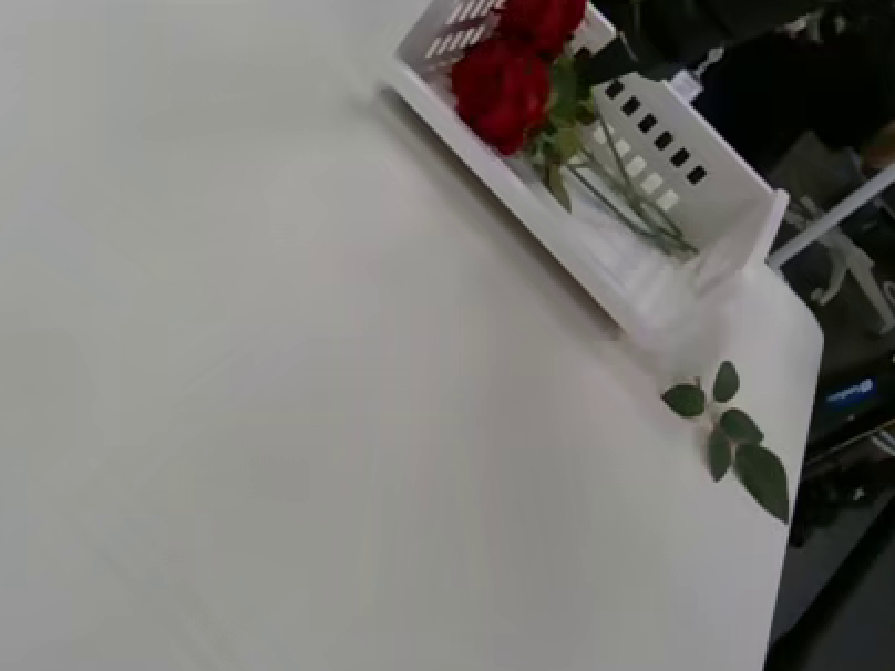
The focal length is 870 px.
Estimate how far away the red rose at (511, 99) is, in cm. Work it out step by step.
Physical size ~ 9.2 cm
Endpoints: (466, 54), (536, 124)
Size in the image = sqrt((536 - 466)**2 + (124 - 54)**2) = 99 px
Depth = focal length * physical size / size in the image = 870 * 9.2 / 99 = 80.8 cm
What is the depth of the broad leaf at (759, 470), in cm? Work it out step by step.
Physical size ~ 6.8 cm
Endpoints: (742, 444), (788, 512)
Size in the image = sqrt((788 - 742)**2 + (512 - 444)**2) = 82 px
Depth = focal length * physical size / size in the image = 870 * 6.8 / 82 = 72.1 cm
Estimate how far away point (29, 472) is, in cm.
38.8
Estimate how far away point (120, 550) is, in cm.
39.2
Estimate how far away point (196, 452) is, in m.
0.444
